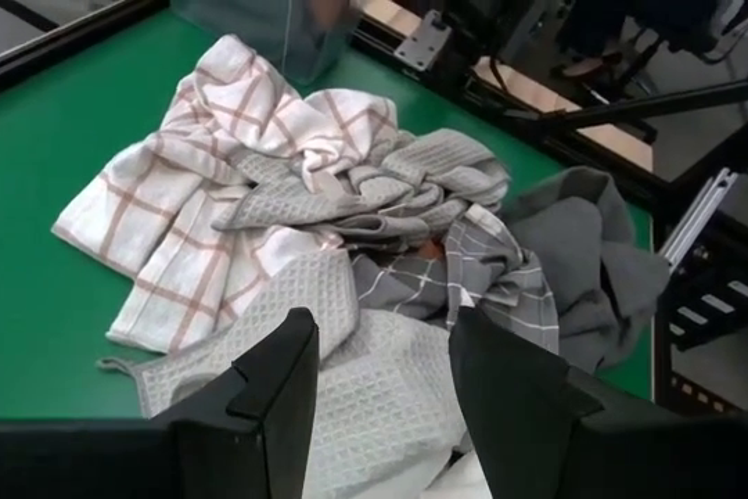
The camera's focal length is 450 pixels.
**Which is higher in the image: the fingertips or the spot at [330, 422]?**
The fingertips.

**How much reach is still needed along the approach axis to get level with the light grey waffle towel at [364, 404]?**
130 millimetres.

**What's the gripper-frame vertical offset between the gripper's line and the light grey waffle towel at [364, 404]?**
Down by 125 millimetres.

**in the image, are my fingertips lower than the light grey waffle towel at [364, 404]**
No.

